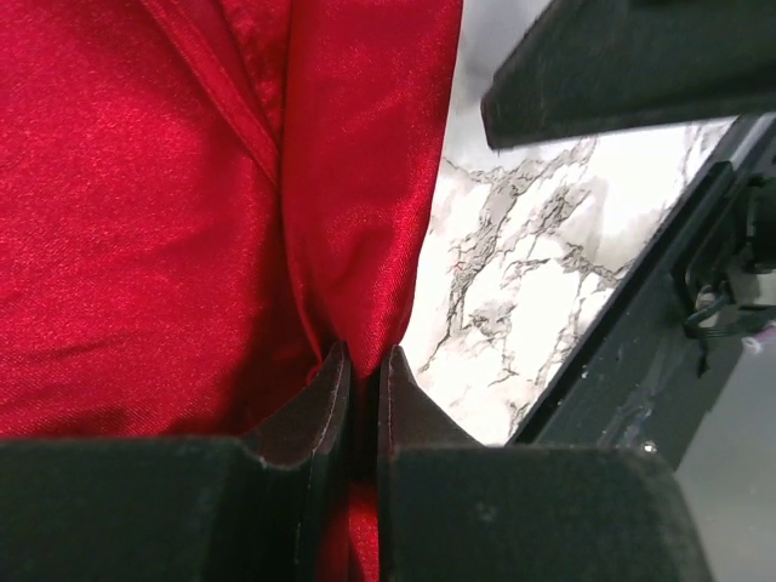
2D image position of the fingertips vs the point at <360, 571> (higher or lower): higher
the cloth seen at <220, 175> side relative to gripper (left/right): left
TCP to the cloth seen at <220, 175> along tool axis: 2.4 cm
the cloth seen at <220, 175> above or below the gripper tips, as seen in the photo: above
